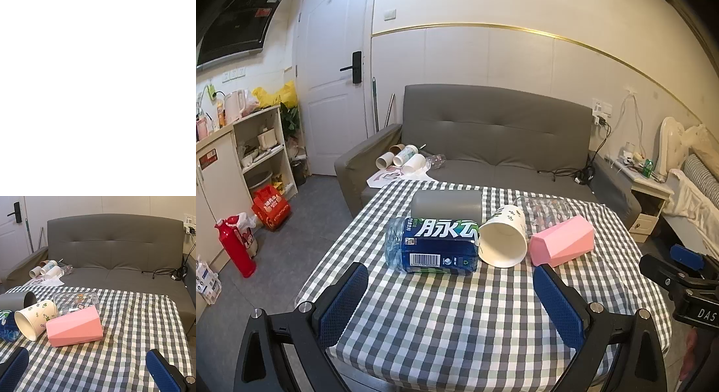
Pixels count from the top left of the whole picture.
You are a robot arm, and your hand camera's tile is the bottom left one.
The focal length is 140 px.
What's the paper cup located at 34,318's width? No need to be exact. Answer in a sentence.
The width of the paper cup located at 34,318 is 0.06m.

camera to the paper cup located at 34,318 distance pls
No need to be exact. Answer in a sentence.
The paper cup located at 34,318 has a depth from the camera of 0.26m.

